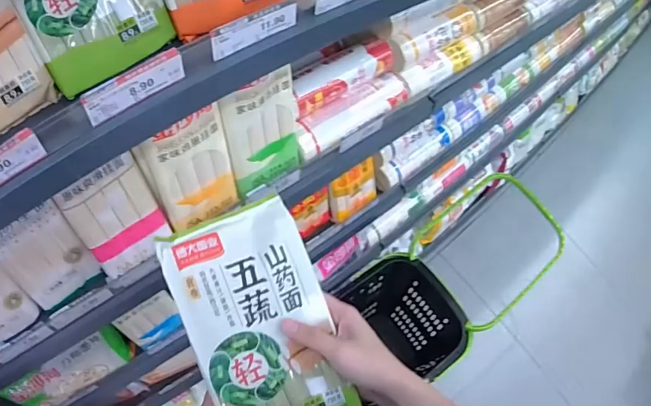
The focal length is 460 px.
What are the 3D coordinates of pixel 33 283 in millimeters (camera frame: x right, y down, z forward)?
(-402, 112, 530)

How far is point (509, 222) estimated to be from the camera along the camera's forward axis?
1.770 metres

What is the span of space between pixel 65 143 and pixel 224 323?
0.227 m

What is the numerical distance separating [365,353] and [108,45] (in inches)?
15.57

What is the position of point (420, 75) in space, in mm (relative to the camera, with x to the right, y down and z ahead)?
(182, -232, 803)

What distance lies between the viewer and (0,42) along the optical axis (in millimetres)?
333

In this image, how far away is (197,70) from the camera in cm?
42.6

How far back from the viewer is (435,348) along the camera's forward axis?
4.769ft

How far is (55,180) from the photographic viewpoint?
0.378 m

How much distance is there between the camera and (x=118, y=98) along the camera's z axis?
1.244 ft

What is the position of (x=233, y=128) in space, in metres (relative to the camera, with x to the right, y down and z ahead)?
(-0.119, -0.099, 0.587)

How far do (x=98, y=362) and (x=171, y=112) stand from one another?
0.578 m

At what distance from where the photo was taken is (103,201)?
532 mm

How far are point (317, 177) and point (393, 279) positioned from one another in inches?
29.18

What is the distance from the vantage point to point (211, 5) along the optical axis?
0.440 meters

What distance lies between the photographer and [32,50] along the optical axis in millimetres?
356
